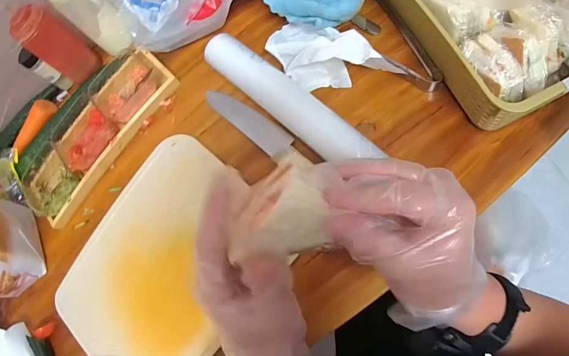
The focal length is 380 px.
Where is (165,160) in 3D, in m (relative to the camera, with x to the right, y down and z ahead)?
(-0.157, -0.025, 0.485)

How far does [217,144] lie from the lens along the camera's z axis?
482mm

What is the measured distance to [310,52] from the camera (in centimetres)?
40.5

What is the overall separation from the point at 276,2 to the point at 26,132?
0.476 m

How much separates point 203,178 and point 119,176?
0.144m

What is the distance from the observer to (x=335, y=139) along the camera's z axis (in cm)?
41.2

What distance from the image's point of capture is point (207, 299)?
241 millimetres

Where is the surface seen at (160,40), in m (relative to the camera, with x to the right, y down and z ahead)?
(-0.176, -0.193, 0.488)

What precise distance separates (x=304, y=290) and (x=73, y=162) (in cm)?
35.9

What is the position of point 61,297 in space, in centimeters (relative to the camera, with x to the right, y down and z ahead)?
(-34.3, 17.2, 48.2)

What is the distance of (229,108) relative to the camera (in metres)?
0.490

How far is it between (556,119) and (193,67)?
0.506m

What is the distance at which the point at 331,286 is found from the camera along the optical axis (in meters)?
0.408

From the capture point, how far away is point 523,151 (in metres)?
0.394

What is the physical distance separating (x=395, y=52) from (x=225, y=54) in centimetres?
21.8

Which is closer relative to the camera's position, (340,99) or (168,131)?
(340,99)

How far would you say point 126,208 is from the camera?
0.483 metres

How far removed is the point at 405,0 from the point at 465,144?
0.186 metres

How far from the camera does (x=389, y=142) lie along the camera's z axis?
1.412 feet
